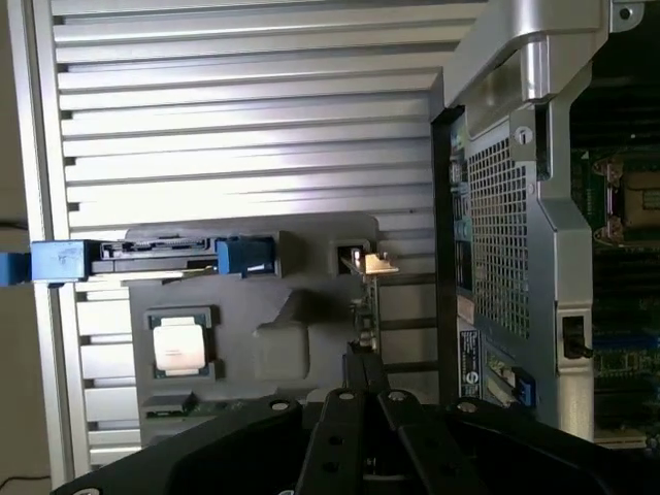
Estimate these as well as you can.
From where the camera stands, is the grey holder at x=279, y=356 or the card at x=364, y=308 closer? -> The grey holder.
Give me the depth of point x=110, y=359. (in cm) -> 35 cm.
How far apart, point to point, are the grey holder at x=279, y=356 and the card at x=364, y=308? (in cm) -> 10 cm.
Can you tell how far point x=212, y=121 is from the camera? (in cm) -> 34 cm.
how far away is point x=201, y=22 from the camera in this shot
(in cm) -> 34 cm.
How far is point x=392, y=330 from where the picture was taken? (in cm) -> 36 cm.
